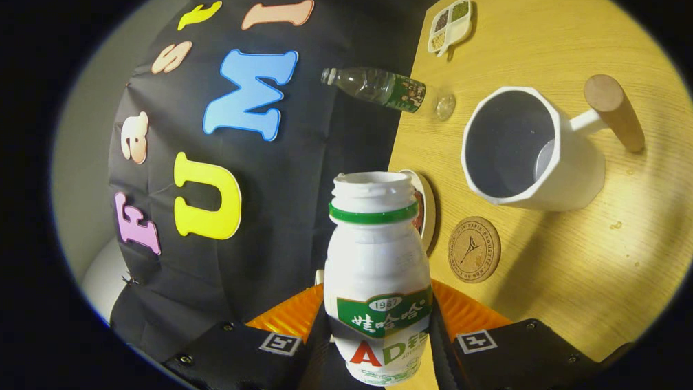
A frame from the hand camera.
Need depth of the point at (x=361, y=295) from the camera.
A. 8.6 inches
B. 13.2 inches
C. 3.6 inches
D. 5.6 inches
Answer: C. 3.6 inches
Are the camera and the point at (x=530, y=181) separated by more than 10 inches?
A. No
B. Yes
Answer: A. No
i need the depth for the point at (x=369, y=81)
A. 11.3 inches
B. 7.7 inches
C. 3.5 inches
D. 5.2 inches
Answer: A. 11.3 inches
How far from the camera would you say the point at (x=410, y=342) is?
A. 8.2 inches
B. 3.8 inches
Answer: B. 3.8 inches
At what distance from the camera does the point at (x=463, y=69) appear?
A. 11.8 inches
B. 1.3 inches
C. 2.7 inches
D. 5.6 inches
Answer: A. 11.8 inches
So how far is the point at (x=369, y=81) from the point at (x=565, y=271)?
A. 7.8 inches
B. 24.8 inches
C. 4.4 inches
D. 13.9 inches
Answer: D. 13.9 inches
